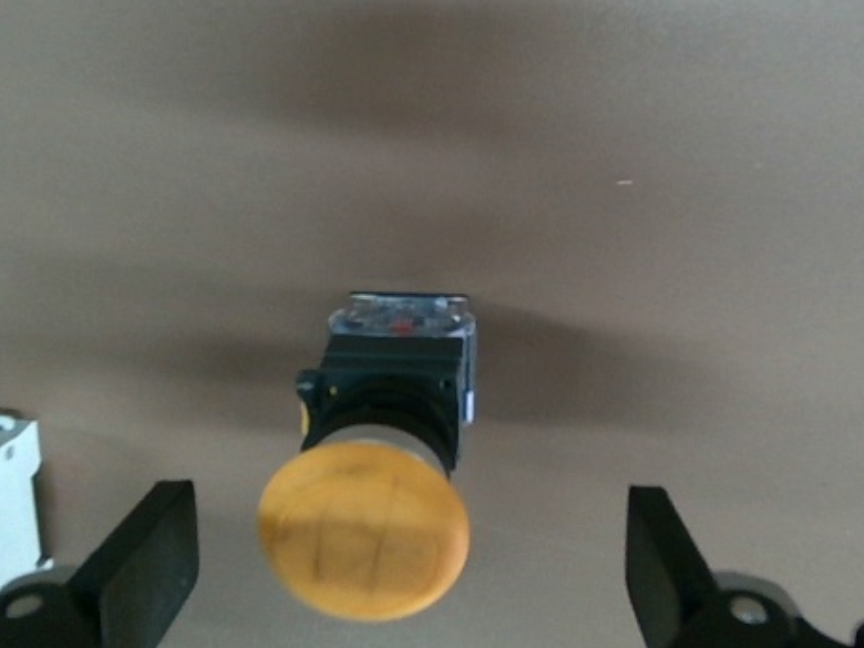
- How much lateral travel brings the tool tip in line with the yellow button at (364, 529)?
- left by 0.3 inches
